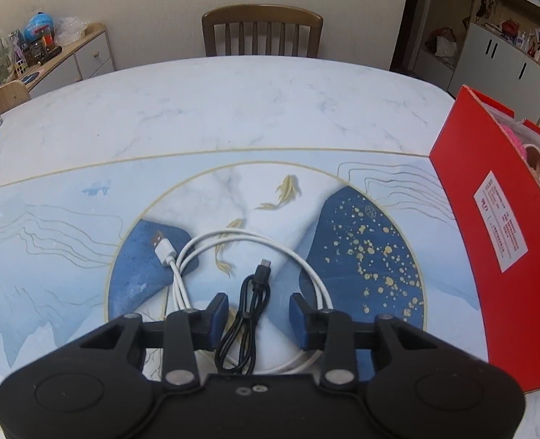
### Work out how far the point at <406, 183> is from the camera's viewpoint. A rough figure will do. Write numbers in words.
twenty-six centimetres

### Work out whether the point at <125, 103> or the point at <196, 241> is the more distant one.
the point at <125, 103>

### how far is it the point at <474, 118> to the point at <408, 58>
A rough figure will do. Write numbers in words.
three hundred three centimetres

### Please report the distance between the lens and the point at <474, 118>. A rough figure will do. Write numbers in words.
nineteen centimetres

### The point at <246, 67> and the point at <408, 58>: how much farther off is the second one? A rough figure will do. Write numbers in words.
one hundred ninety centimetres

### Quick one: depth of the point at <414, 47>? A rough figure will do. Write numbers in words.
two hundred sixteen centimetres

